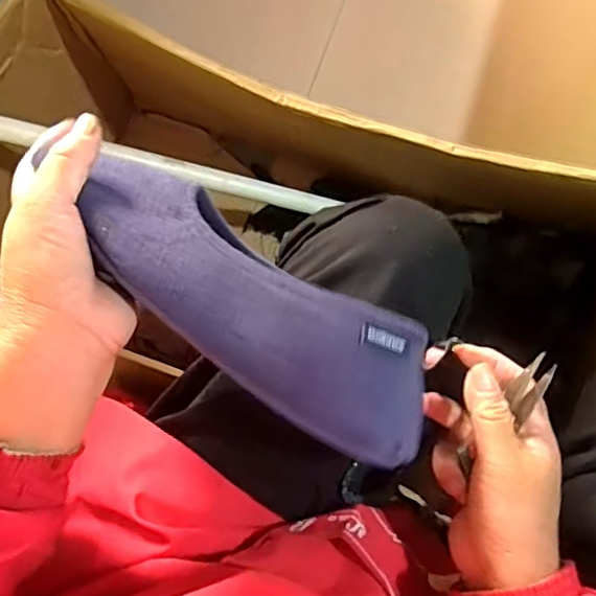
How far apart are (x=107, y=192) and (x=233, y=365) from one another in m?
0.12

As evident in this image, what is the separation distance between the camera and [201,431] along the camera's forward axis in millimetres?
427

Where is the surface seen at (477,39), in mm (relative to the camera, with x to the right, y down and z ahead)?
(270, -390, 959)

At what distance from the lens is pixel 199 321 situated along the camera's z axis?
0.32 metres

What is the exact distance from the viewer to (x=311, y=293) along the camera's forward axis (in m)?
0.34

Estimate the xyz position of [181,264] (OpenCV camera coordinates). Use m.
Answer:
(-0.060, -0.018, 0.328)

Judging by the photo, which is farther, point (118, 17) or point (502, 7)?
point (502, 7)

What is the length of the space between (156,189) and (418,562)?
30.1 centimetres

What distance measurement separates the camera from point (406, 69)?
944mm

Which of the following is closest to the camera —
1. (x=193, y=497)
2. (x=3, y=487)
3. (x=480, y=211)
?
(x=3, y=487)

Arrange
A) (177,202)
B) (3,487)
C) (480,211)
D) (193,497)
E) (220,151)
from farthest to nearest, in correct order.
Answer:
(220,151)
(480,211)
(193,497)
(177,202)
(3,487)

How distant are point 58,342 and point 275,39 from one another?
763mm

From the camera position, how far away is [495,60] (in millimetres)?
968

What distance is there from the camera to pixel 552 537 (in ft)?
1.18

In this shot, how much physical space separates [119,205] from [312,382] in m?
0.14

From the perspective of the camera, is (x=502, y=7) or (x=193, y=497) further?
(x=502, y=7)

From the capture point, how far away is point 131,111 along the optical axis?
0.91 m

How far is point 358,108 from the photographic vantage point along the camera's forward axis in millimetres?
935

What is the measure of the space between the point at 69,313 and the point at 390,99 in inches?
28.82

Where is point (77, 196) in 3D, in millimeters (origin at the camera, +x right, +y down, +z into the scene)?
(-113, -52, 327)

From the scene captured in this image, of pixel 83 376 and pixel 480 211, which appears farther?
pixel 480 211

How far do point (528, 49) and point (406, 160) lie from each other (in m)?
0.33

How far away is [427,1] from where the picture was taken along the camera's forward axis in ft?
3.19
